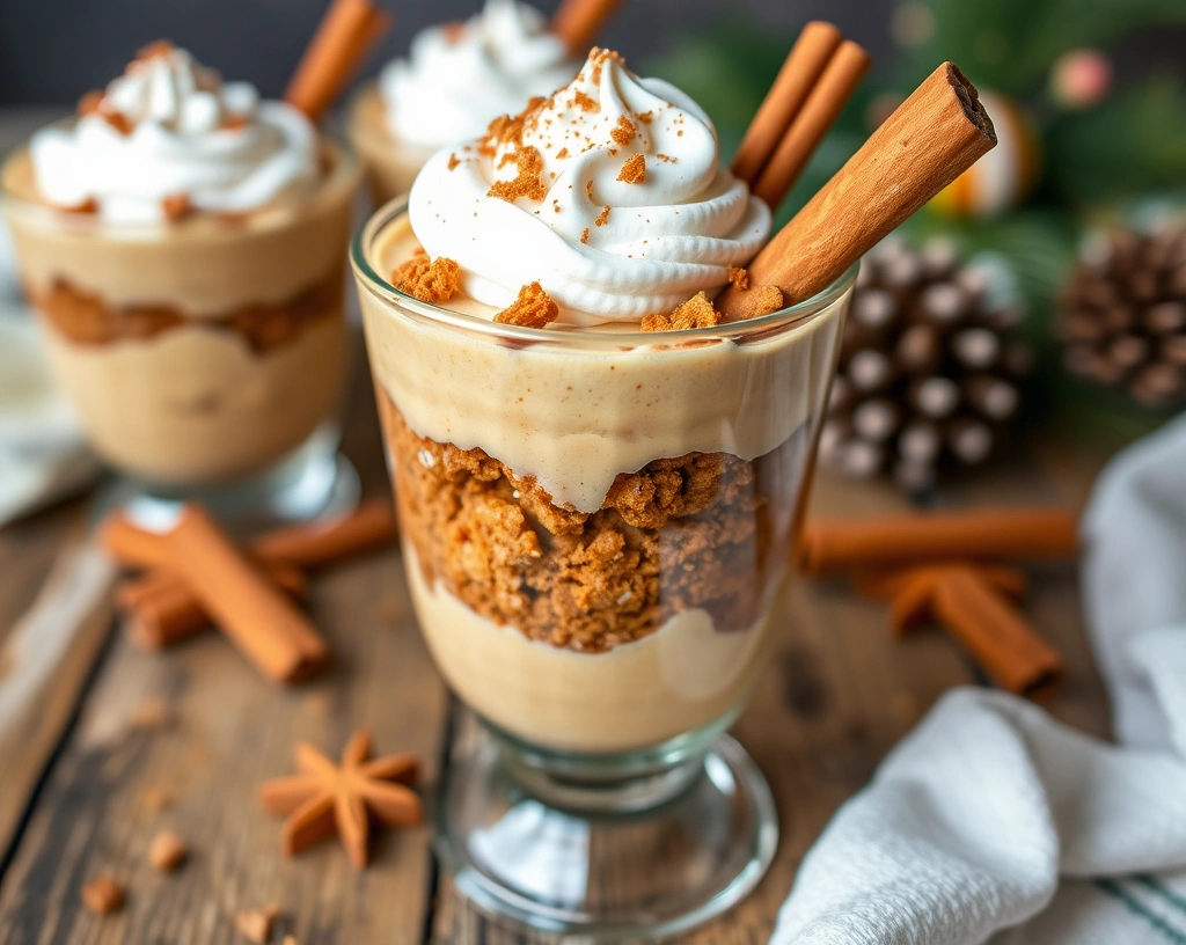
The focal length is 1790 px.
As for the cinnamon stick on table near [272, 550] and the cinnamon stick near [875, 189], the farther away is the cinnamon stick on table.
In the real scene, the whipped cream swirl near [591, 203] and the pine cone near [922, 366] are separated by 8 inches, point to point.
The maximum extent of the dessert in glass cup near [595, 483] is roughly 6 inches.
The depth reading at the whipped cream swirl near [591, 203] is 11 inches.
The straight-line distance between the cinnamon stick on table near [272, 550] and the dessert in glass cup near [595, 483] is 7 inches.
